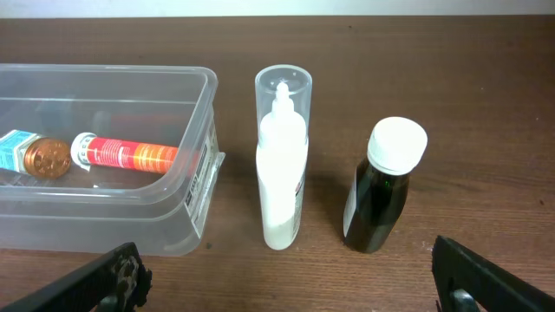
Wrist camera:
<question>gripper aperture needed for the dark green bottle?</question>
<answer>34 mm</answer>
<question>What's the distance to the dark green bottle from the camera position?
A: 154 mm
B: 89 mm
C: 269 mm</question>
<answer>A</answer>
<question>What depth does the camera see the container at (99, 208) at?
A: 165 mm
B: 98 mm
C: 468 mm
D: 278 mm</question>
<answer>A</answer>
